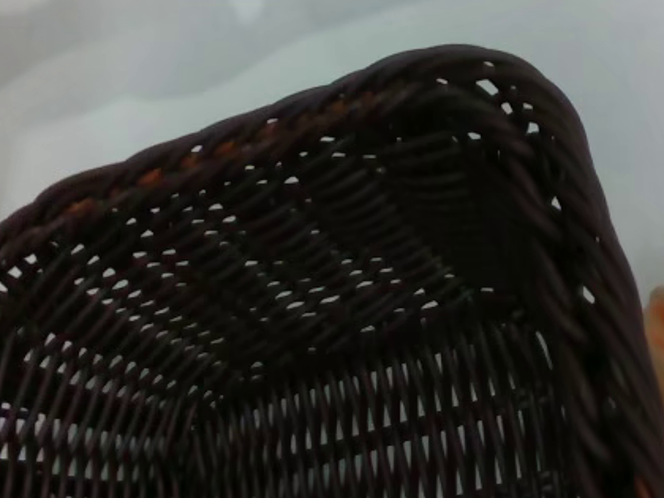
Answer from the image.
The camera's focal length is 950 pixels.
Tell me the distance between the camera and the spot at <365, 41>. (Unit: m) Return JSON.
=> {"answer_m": 0.433}
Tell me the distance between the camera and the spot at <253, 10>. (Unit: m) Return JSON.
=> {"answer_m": 0.444}
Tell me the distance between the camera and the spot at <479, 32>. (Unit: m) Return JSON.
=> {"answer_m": 0.429}
